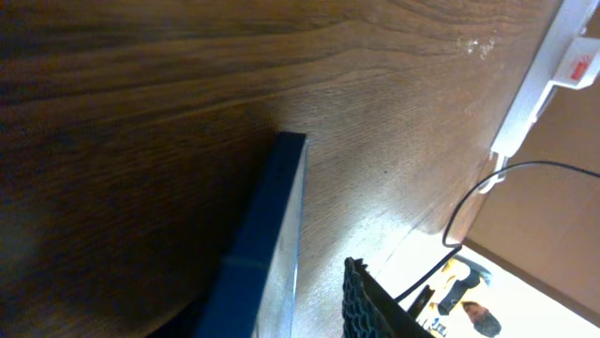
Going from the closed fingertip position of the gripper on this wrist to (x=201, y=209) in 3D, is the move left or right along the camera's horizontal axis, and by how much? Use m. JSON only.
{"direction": "left", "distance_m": 0.024}

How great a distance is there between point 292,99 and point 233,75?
0.021 m

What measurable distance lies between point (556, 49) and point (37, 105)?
0.454 metres

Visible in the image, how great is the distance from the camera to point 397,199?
193 millimetres

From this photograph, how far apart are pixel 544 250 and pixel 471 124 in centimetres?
74.4

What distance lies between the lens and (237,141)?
0.074m

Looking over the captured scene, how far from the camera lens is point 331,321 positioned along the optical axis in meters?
0.206

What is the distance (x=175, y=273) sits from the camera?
78mm

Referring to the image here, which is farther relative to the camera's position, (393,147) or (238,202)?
(393,147)

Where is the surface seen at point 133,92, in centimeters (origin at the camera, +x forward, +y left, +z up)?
(5.2, 2.9, 1.3)

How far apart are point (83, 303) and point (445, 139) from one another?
218 mm

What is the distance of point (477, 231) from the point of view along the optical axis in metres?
0.878

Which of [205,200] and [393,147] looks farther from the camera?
[393,147]

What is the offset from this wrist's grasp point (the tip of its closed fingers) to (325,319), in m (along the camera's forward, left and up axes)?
(0.100, -0.017, -0.063)

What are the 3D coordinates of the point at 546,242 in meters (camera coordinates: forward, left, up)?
(0.761, -0.620, -0.184)

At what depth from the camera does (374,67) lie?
0.347 feet

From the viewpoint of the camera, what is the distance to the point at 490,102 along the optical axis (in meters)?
0.275

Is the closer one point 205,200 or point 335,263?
point 205,200

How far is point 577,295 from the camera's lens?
0.746 m

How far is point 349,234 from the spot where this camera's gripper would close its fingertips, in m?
0.068

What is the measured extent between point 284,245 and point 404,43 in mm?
90

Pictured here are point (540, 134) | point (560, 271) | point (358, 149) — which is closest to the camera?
point (358, 149)

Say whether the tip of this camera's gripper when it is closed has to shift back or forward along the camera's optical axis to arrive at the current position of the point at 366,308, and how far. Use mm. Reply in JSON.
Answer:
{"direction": "back", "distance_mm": 24}

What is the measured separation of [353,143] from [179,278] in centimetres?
7.6

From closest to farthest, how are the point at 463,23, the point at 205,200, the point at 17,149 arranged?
the point at 17,149
the point at 205,200
the point at 463,23

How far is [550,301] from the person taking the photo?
77.7 cm

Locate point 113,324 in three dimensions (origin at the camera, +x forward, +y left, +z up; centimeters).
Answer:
(7.1, 4.4, -3.6)
